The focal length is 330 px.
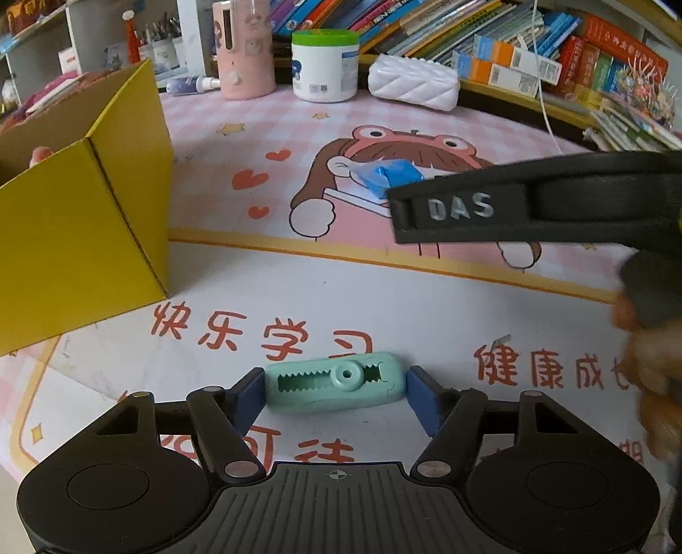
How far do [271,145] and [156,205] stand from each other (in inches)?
5.98

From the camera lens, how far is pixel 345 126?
1.143ft

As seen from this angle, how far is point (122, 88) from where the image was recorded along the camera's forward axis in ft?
0.491

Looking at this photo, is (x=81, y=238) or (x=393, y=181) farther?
(x=393, y=181)

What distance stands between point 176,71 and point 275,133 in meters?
0.498

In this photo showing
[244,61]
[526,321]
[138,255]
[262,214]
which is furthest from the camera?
[244,61]

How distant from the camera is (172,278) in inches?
7.92

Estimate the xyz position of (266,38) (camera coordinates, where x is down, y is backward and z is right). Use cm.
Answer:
(-33.8, -36.4, -10.3)

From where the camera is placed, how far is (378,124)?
1.172 feet

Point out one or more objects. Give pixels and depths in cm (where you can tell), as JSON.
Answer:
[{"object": "yellow cardboard box", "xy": [74, 211], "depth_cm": 11.8}, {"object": "pink plush toy", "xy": [41, 153]}]

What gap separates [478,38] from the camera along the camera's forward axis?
0.373 m

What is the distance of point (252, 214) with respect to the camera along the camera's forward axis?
24.3 cm

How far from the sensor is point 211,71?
46.3 cm

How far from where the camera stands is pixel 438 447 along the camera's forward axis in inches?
2.62

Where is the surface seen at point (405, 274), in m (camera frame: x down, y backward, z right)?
(-0.002, -0.209, 0.042)

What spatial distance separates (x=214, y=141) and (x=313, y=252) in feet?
0.695

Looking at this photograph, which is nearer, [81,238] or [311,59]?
[81,238]

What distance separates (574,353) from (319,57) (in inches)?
16.09
